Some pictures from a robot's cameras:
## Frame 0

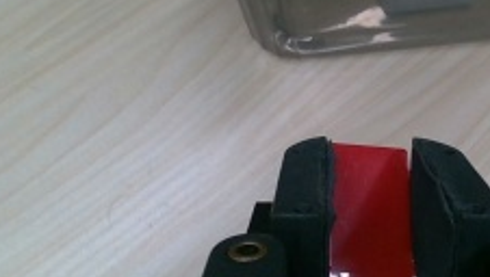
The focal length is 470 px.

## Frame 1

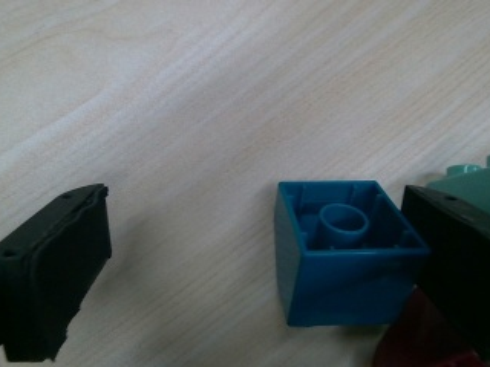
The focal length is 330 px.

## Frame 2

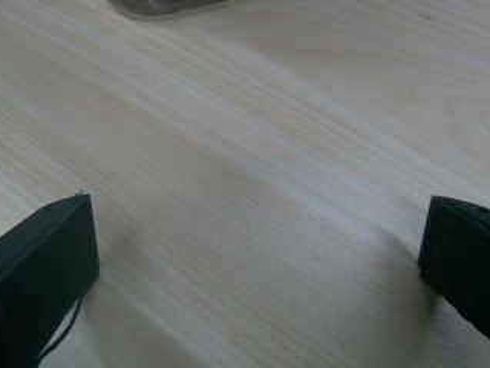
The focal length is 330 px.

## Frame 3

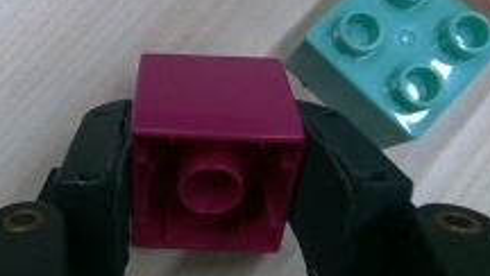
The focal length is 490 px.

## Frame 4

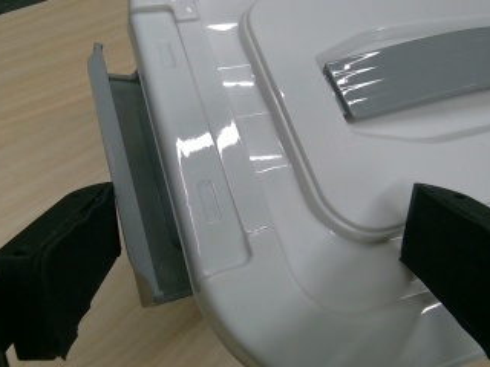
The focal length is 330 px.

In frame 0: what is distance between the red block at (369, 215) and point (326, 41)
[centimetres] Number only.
14.8
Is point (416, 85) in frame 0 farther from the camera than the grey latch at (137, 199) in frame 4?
Yes
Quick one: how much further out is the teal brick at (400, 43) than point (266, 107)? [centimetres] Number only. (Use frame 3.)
2.3
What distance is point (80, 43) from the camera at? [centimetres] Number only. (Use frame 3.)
11.8
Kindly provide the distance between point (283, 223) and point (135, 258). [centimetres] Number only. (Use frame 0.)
15.8
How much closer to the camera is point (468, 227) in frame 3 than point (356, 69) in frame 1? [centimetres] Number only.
4.9
